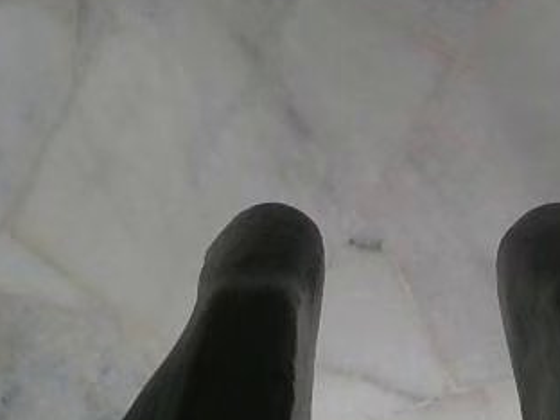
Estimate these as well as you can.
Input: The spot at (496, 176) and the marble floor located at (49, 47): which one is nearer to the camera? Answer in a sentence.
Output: Depth-wise, of the spot at (496, 176) and the marble floor located at (49, 47), the nearer is the spot at (496, 176).
